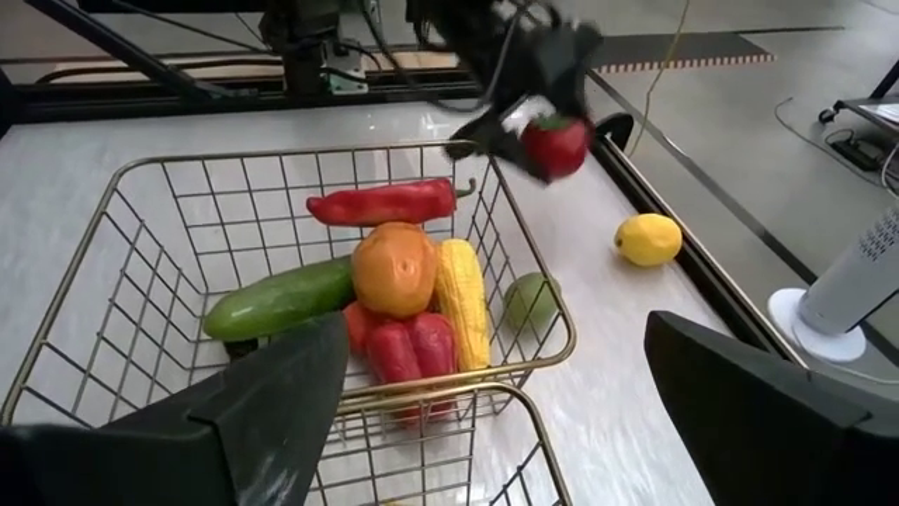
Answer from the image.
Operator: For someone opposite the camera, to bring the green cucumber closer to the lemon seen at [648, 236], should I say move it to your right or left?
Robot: left
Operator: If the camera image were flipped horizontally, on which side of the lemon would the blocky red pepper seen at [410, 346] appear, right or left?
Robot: right
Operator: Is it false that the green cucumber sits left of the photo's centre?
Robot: no
